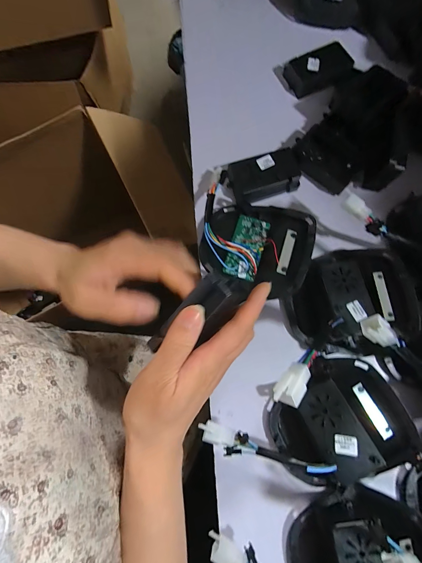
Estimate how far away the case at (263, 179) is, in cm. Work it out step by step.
Edges: (228, 186), (298, 166)
Physical size ≈ 9.6 cm
Apparent size = √((298 − 228)² + (186 − 166)²) = 73 px
Focal length ≈ 270 px
Depth = focal length × physical size ÷ apparent size = 270 × 9.6 ÷ 73 = 35.5 cm
